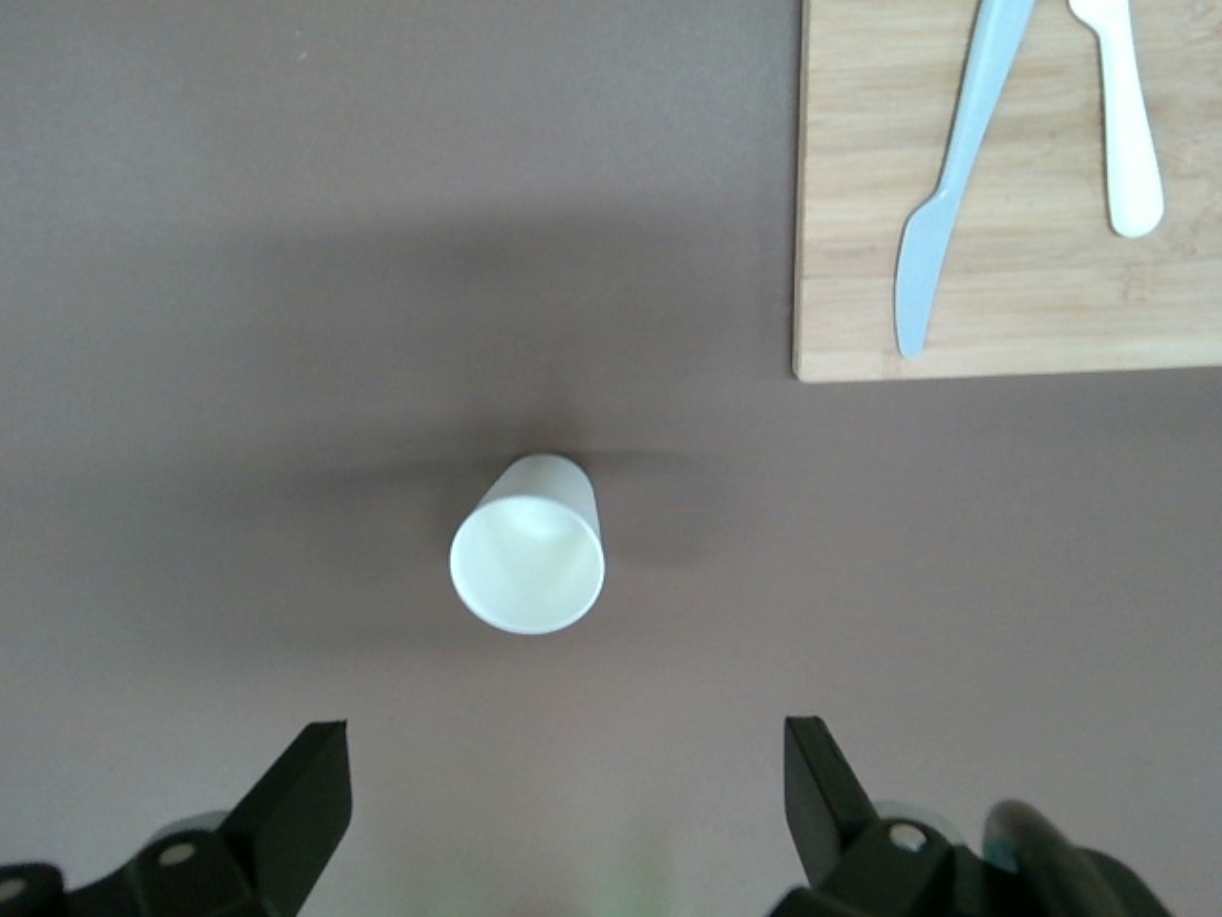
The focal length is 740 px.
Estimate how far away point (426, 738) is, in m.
0.503
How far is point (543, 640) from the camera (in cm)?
47.1
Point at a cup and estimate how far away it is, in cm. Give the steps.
Location: (527, 564)
Edges: (453, 544), (600, 544)
Size in the image = 600 − 453 = 147 px
Actual size ≈ 7.5 cm
Depth = focal length × actual size / size in the image = 740 × 7.5 / 147 = 37.8 cm
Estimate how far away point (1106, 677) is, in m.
0.469
